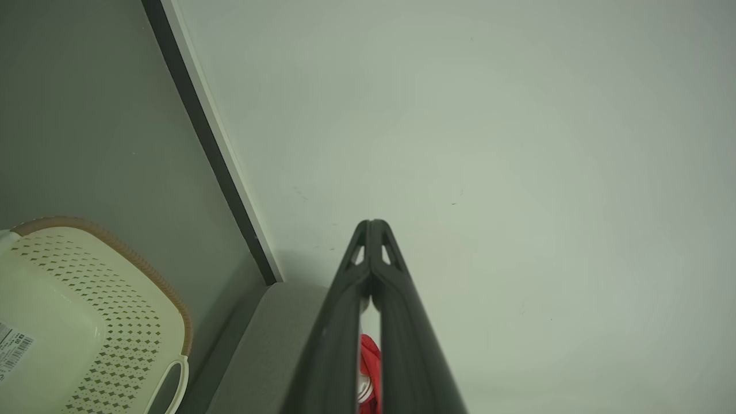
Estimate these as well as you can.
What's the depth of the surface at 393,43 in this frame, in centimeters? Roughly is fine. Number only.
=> 49
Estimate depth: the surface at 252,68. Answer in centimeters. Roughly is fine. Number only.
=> 52
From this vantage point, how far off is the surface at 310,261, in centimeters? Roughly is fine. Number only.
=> 80
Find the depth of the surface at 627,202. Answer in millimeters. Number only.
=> 586
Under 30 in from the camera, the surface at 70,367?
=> yes
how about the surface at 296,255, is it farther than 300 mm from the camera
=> yes
